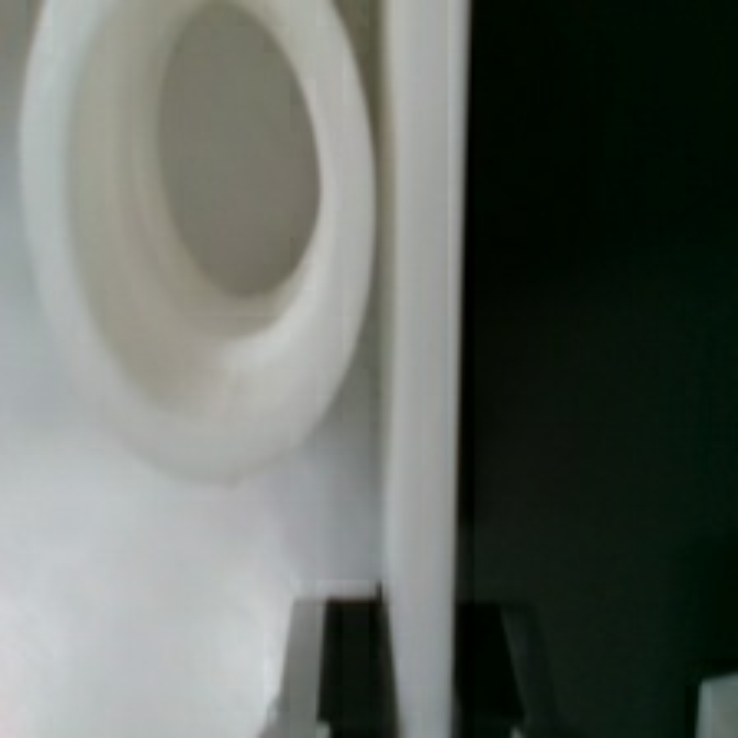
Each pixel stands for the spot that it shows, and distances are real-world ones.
Give an estimate of the distance between the spot at pixel <716, 143> and the spot at pixel <509, 268>. Answer: Best guess: 36 millimeters.
Along the viewing direction, how far away is the spot at pixel <489, 255>? Answer: 87 millimeters, roughly.
What's the camera's distance to the spot at pixel <667, 568>? Answer: Its depth is about 103 millimeters.
Tell me the distance between the spot at pixel <660, 505> and the spot at pixel <538, 591>. Answer: Around 25 millimeters.
